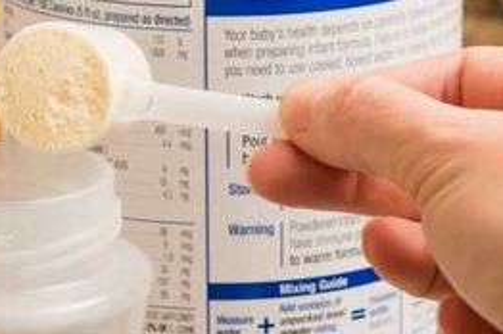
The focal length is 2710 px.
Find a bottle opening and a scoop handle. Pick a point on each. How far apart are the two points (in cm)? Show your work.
Bottle opening: pixel (0, 200), depth ≈ 66.0 cm
Scoop handle: pixel (212, 110), depth ≈ 63.7 cm
Gap across the image ≈ 5.6 cm
Depth gap = 66.0 - 63.7 = 2.3 cm
Straight-line distance = √(gap across the image² + depth gap²) = √(5.6² + 2.3²) = 6.1 cm
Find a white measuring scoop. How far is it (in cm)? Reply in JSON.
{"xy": [104, 91], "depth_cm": 63.2}
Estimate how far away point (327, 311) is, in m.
0.686
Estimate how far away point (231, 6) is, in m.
0.651
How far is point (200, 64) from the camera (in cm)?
65.6
